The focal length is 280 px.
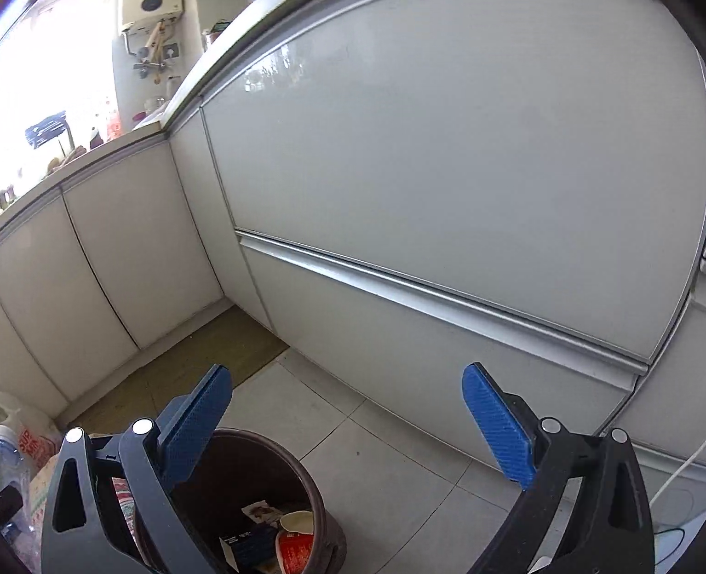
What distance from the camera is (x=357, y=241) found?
34.2 centimetres

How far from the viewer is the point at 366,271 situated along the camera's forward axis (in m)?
0.35

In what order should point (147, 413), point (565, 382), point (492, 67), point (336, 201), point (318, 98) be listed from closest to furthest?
point (492, 67), point (565, 382), point (318, 98), point (336, 201), point (147, 413)

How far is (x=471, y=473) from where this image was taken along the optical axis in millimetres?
446

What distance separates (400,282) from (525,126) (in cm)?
21.4

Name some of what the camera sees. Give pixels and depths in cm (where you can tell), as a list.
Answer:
- red cup (296, 551)
- brown trash bin (295, 465): 26.8 cm
- brown mat (210, 356): 87.4 cm
- dark box (247, 546)

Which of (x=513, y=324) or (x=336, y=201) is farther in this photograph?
(x=336, y=201)

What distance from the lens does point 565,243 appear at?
0.17 meters

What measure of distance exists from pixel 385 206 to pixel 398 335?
0.18 meters

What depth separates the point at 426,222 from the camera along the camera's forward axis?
25.8 cm

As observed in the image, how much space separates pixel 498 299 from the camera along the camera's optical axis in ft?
0.79

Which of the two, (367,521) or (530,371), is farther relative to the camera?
(367,521)

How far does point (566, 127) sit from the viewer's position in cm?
12.7

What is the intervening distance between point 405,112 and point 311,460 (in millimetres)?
644

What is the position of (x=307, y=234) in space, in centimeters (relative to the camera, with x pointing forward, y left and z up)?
(41.2, 6.8, 7.7)

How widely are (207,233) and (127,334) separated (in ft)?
1.57

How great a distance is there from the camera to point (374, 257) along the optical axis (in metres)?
0.34

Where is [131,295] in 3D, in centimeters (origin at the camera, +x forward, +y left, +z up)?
(75.1, 75.3, -2.8)
